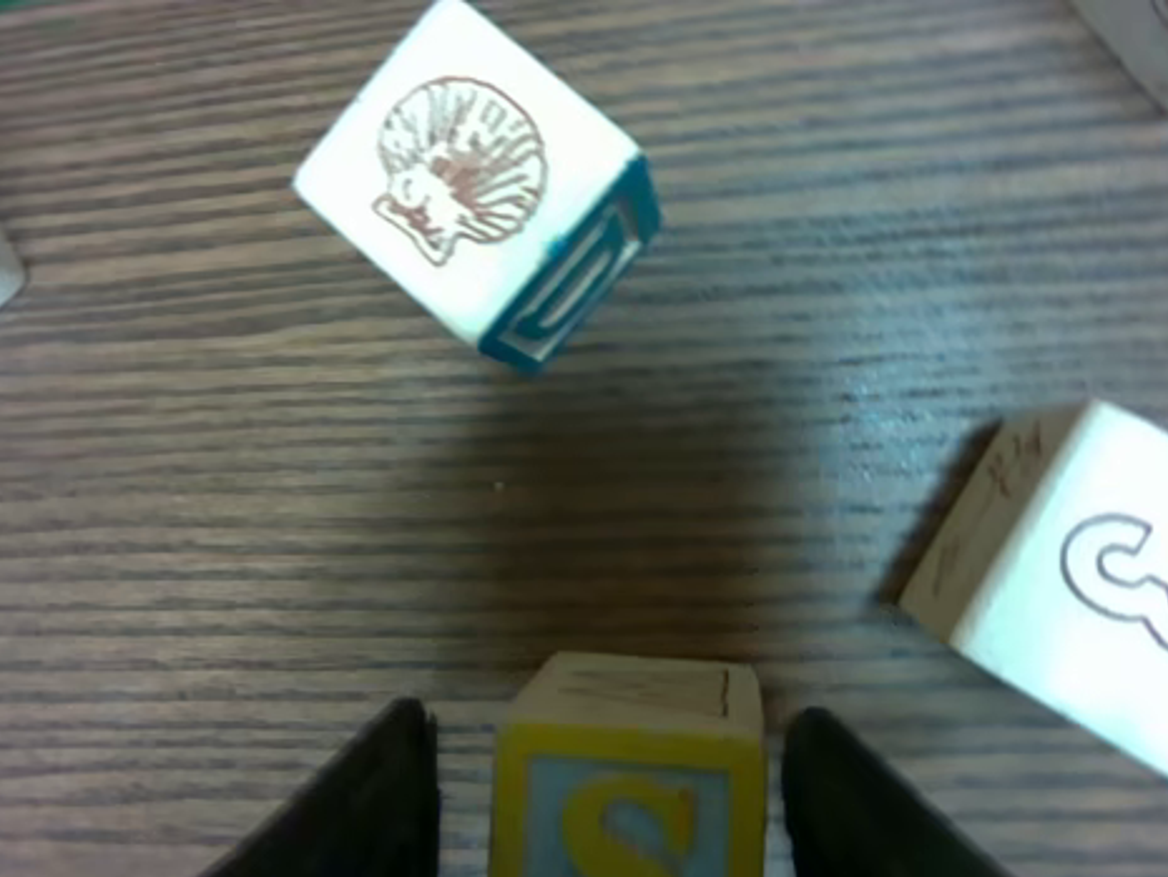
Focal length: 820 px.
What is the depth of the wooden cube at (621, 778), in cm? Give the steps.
Actual size ≈ 2.7 cm
Edges: (496, 778), (764, 778)
Size in the image = 764 − 496 = 268 px
Distance from the camera = focal length × actual size ÷ size in the image = 820 × 2.7 ÷ 268 = 8.3 cm
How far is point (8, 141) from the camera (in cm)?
13.6
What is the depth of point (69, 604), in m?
0.133
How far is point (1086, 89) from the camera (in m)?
0.116
